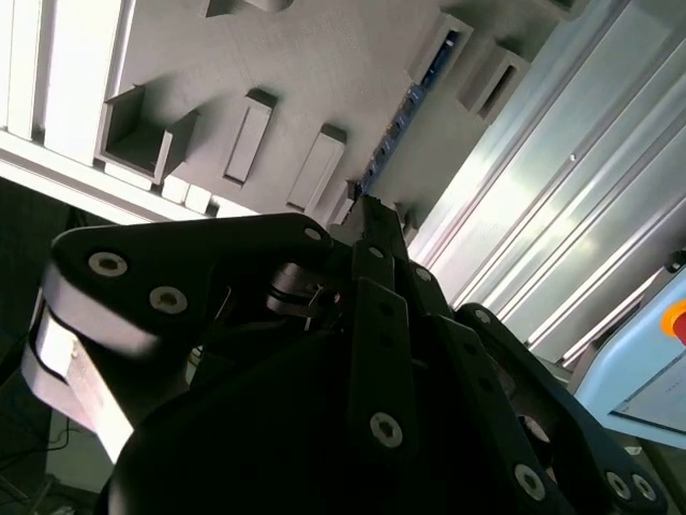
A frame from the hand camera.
The fixture at pixel (318, 170) is how far from the camera? Report lengths in centimetres.
Answer: 26.3 cm
the spot at (375, 313) vs the spot at (555, 332), which is further away
Answer: The spot at (555, 332)
I want to know how far the spot at (522, 47) is from the camera. Report lengths in centimetres.
Answer: 23.1 cm
What's the range from the camera to the spot at (94, 471)? Report lengths in centimetres.
Answer: 184.1 cm
What's the camera depth reading for the spot at (316, 23)? Report lengths in centimetres.
Answer: 22.8 cm
Camera-to-spot at (426, 45) range? Report lengths in centimetres.
Answer: 22.2 cm
The fixture at pixel (318, 170) is how far from the spot at (94, 471)? Report lengths in centimetres.
Answer: 215.5 cm
